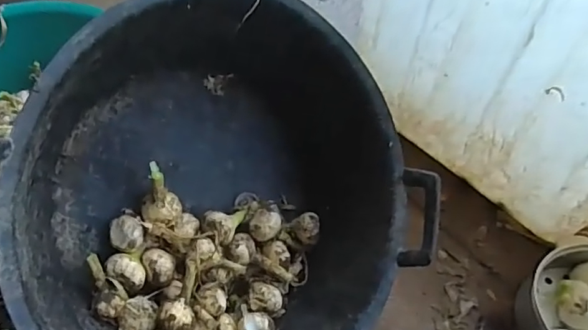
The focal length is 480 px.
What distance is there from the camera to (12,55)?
1.053 metres

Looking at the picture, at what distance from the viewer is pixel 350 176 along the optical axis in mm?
752

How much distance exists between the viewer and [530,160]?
80.4cm

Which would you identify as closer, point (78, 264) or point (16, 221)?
point (16, 221)

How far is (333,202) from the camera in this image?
2.553 feet

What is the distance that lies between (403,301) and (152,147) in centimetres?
47.2

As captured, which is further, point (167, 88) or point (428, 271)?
point (428, 271)

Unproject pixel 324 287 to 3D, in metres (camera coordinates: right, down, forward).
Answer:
(0.044, 0.193, 0.756)

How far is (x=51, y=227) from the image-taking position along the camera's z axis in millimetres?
626

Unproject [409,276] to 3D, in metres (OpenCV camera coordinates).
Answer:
(0.186, 0.187, 0.827)

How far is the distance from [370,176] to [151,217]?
325mm

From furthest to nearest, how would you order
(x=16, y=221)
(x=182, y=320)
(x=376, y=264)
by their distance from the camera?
1. (x=376, y=264)
2. (x=182, y=320)
3. (x=16, y=221)

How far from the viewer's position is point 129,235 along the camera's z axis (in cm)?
64.2

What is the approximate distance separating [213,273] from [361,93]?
334 millimetres

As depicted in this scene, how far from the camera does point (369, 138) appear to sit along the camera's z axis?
0.721 m

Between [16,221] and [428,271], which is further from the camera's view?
[428,271]

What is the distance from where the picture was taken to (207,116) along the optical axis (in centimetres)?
75.9

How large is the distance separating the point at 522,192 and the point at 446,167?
0.143 metres

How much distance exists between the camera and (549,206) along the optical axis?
82.6cm

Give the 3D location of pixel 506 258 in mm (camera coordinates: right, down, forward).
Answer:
(343, 160, 861)

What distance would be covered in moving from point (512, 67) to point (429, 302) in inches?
14.58

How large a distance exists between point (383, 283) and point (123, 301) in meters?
0.362

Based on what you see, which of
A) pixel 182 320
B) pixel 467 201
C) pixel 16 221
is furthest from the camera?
pixel 467 201
